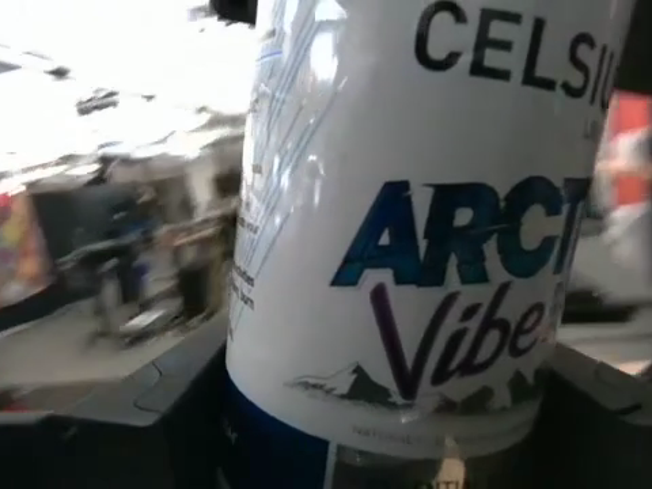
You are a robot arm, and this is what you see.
sensor-to-spot at pixel (78, 169) distance - 406.5 centimetres
real distance the white soda can at (410, 231) to the spot at pixel (486, 292) - 1.4 centimetres
the white soda can at (410, 231) depth (from camera) - 6.0 centimetres
the spot at pixel (275, 205) depth from viewpoint - 6.6 centimetres
straight-line distance the spot at pixel (378, 408) to the spot at pixel (166, 155) - 459.0 centimetres
less depth (the spot at pixel (478, 371) vs the spot at pixel (166, 155)) - the spot at pixel (478, 371)
the spot at pixel (390, 224) camera distance - 6.0 centimetres
the spot at pixel (486, 292) z-depth - 6.3 centimetres
